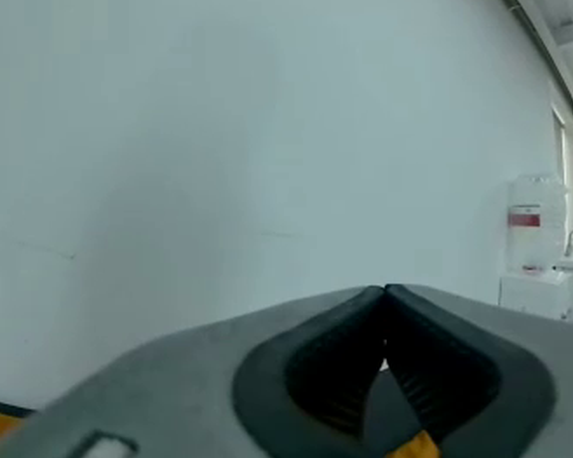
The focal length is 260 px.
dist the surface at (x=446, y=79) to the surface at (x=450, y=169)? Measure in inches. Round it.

Looks like 14 in.

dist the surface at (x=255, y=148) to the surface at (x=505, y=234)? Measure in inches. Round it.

Looks like 46 in.

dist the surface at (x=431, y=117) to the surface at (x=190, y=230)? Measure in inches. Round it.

Looks like 29 in.

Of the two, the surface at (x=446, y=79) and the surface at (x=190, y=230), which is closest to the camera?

Closer: the surface at (x=190, y=230)

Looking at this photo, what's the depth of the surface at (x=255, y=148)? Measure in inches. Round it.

Roughly 20 in.

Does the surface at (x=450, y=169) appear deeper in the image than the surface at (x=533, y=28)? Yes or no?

no

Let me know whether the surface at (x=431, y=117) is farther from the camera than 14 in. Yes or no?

yes

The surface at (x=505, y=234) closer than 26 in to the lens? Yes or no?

no

